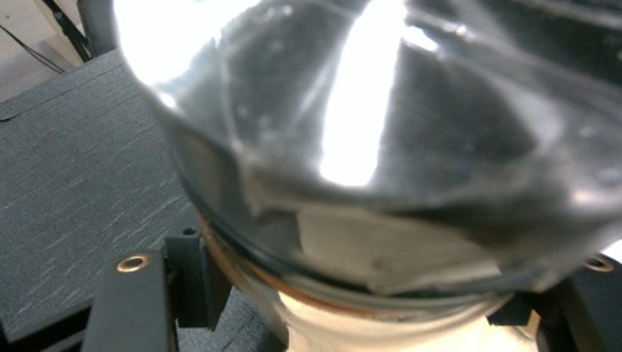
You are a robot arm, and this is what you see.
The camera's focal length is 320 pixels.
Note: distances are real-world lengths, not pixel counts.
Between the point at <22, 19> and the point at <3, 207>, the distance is 1.78 metres.
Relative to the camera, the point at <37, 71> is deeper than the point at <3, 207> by 1.17 metres.
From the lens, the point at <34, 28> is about 1.46 metres away.
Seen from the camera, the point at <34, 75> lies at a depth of 1.39 metres.
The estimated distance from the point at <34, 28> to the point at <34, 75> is 0.26 metres.
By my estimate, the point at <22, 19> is 1.44 metres from the camera.
